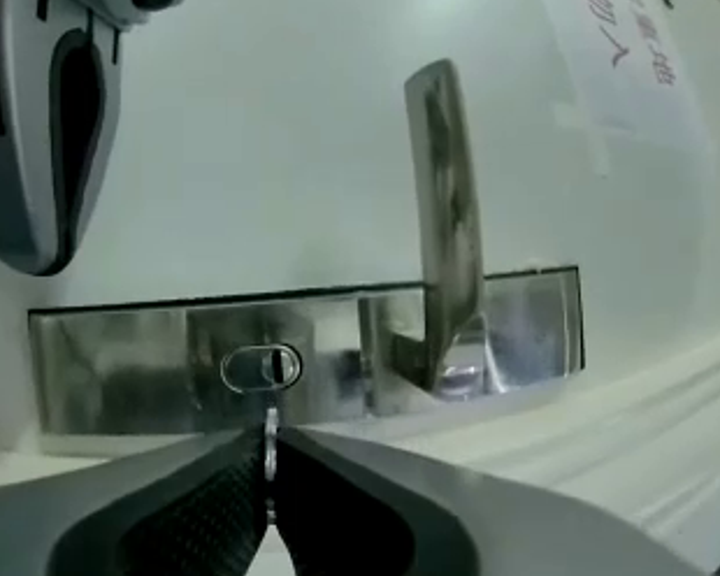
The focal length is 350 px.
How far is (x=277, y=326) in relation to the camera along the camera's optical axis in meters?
0.17

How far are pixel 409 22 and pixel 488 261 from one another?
16.1 centimetres

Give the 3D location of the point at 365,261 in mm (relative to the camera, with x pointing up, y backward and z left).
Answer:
(14, -191, -3)

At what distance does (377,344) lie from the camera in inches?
7.16

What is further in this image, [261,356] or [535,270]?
[535,270]

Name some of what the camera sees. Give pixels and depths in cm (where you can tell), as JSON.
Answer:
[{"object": "keyhole", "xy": [263, 370], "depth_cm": 16.7}, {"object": "key", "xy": [270, 444]}]

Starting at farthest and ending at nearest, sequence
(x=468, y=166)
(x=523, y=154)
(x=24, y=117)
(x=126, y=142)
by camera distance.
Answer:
(x=523, y=154) → (x=126, y=142) → (x=468, y=166) → (x=24, y=117)

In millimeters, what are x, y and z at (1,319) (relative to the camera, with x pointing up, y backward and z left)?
(-22, -131, 195)

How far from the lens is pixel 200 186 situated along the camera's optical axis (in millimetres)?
165

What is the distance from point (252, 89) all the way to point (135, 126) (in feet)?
0.23

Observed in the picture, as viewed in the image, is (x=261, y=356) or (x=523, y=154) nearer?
(x=261, y=356)

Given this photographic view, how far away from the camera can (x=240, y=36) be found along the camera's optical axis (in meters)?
0.17

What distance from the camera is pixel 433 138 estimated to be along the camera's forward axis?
0.443 ft

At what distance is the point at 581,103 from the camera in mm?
238

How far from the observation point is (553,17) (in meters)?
0.23

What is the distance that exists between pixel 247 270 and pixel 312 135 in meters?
0.08

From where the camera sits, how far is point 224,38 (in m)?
0.17

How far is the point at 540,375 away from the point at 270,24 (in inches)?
10.64
